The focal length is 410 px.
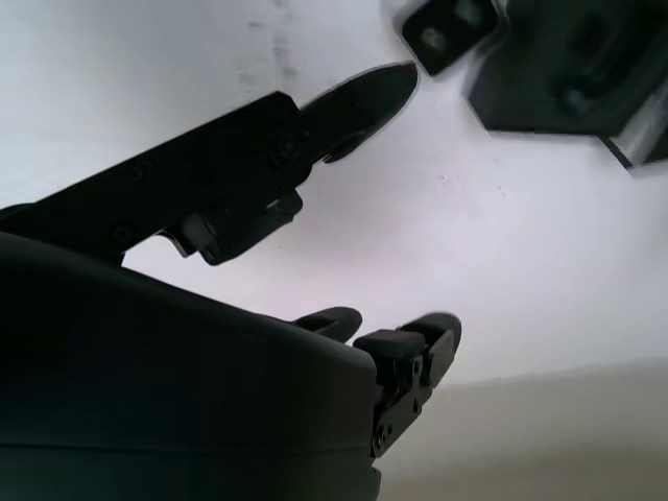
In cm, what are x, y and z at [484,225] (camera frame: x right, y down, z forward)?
(12.3, -2.2, 35.6)

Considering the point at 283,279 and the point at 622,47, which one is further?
the point at 283,279

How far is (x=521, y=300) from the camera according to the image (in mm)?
496

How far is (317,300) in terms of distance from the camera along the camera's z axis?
0.42m

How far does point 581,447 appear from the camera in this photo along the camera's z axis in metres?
0.89

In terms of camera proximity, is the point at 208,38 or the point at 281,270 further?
the point at 281,270

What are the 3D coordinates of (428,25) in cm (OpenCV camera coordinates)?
(3.9, -10.4, 18.8)

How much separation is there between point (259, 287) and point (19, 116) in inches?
8.65

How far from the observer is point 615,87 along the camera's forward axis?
21.0 cm

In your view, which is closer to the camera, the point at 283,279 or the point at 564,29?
the point at 564,29

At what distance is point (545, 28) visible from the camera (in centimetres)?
17.8

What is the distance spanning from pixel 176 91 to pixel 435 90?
0.14m

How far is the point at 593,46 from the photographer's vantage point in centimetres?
19.7

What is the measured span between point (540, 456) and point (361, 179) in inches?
33.17

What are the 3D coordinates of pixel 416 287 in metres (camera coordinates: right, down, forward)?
(0.077, 0.038, 0.429)

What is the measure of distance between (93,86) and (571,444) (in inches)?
41.32

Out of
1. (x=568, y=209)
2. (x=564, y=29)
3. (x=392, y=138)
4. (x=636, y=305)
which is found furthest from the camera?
(x=636, y=305)

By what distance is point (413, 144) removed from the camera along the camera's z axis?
27.2 cm

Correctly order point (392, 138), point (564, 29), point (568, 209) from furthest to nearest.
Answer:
point (568, 209), point (392, 138), point (564, 29)

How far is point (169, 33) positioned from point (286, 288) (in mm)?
244

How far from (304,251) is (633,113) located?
0.795 ft

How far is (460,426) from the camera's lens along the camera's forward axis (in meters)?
0.79

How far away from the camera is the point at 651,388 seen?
3.006 ft
